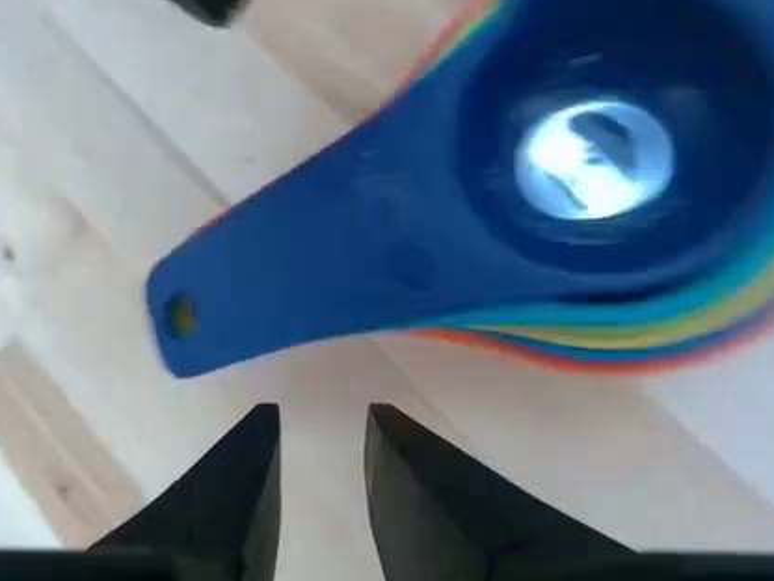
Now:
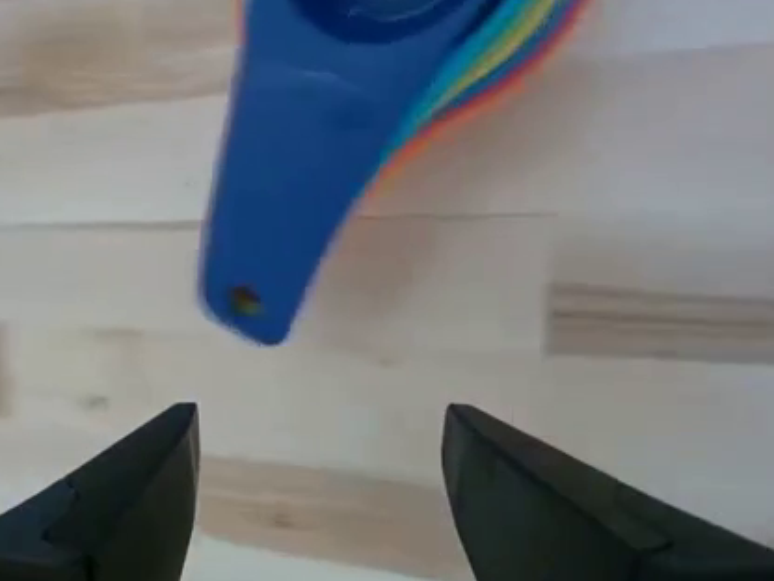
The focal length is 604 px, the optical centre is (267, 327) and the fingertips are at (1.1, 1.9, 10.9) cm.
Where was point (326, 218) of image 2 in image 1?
[319, 326]
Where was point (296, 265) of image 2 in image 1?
[255, 336]
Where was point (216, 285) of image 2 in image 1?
[165, 275]
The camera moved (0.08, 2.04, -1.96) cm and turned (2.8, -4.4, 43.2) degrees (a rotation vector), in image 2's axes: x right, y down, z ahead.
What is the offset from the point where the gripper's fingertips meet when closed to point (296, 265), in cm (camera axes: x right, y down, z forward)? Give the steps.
In image 1: (255, 336)
Lens distortion: small
With the camera's turn undone = (255, 336) rotated by (-2.8, 4.4, -43.2) degrees = (317, 352)
Disparity in y = 352 - 265 = 87 px
Pixels from centre = 352 - 327 = 25 px
Depth = (focal length × move down - pixels from centre × move ahead) / disparity = (604 × 2.04 - 25 × (-1.96)) / 87 = (1232.16 - (-49)) / 87 = 1281.16 / 87 = 14.7 cm
Right of the camera = (x - centre x) × depth / focal length = (296 - 267) × 14.7 / 604 = 0.7 cm
Down from the camera = (y - centre y) × depth / focal length = (265 - 327) × 14.7 / 604 = -1.5 cm
From the fingertips = (right, down, depth) - fingertips = (0.7, -1.5, 14.7) - (1.1, 1.9, 10.9) = (-0.4, -3.4, 3.8) cm
Between the fingers? no
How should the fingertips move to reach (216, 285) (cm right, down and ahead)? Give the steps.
In image 1: (165, 275)
Lens distortion: small
With the camera's turn undone = (165, 275) rotated by (-2.8, 4.4, -43.2) degrees = (211, 369)
Disparity in y = 369 - 285 = 84 px
Pixels from centre = 369 - 327 = 42 px
Depth = (focal length × move down - pixels from centre × move ahead) / disparity = (604 × 2.04 - 42 × (-1.96)) / 84 = (1232.16 - (-82.32)) / 84 = 1314.48 / 84 = 15.6 cm
Right of the camera = (x - centre x) × depth / focal length = (216 - 267) × 15.6 / 604 = -1.3 cm
Down from the camera = (y - centre y) × depth / focal length = (285 - 327) × 15.6 / 604 = -1.1 cm
From the fingertips = (right, down, depth) - fingertips = (-1.3, -1.1, 15.6) - (1.1, 1.9, 10.9) = (-2.4, -3.0, 4.7) cm
Between the fingers? no
